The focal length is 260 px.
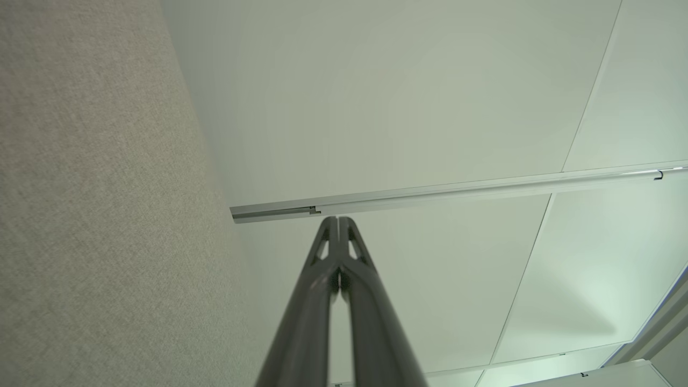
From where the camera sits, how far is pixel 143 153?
0.223 m

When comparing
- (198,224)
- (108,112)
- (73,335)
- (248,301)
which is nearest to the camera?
(73,335)

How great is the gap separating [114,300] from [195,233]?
12.0cm

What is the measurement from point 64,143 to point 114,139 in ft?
0.138

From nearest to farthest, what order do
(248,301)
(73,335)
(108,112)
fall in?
(73,335) < (108,112) < (248,301)

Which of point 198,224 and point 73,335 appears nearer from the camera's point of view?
point 73,335

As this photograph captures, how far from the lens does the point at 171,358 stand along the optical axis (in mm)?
226

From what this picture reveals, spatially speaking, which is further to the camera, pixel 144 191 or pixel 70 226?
pixel 144 191

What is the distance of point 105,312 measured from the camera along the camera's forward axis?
166 millimetres

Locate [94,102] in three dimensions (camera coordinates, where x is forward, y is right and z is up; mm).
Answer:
(177, -171, 59)

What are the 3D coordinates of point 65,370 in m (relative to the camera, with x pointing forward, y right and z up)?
(0.135, -0.153, -0.102)

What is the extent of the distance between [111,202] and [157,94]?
0.417 ft

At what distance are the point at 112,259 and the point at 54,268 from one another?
39 mm

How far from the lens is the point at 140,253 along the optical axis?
0.203 metres

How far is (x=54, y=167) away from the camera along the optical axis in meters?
0.144

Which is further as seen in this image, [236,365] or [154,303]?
[236,365]

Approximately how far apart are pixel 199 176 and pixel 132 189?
11.8cm

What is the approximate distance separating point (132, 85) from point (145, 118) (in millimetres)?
29

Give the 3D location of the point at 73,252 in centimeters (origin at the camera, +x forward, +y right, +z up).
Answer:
(15.0, -15.9, -3.9)

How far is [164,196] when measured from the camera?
24.3 centimetres

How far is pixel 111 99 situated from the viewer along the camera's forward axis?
0.636 feet

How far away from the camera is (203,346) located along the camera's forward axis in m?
0.282

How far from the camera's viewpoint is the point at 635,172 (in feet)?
2.088
